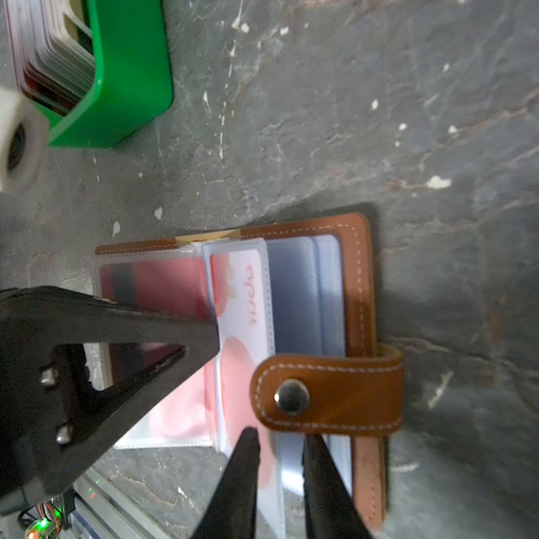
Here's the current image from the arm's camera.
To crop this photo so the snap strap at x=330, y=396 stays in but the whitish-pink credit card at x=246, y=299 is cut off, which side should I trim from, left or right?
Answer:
left
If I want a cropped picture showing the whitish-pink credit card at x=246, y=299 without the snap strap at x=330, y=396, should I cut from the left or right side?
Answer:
right
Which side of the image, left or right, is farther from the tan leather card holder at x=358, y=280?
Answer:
left
